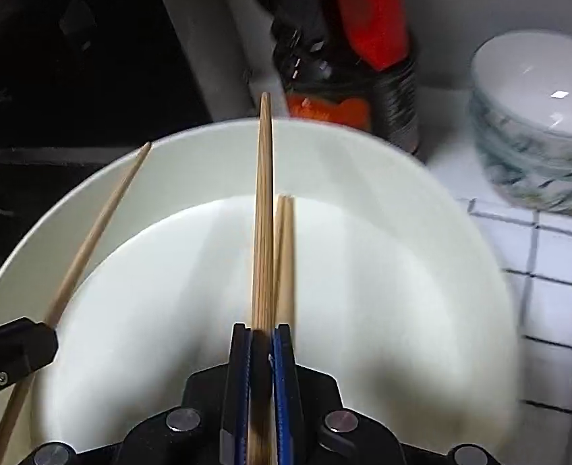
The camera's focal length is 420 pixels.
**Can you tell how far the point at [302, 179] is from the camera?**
268 millimetres

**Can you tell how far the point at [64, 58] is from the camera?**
334 millimetres

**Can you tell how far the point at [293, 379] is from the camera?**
91 millimetres

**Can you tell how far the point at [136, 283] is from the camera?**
267 millimetres

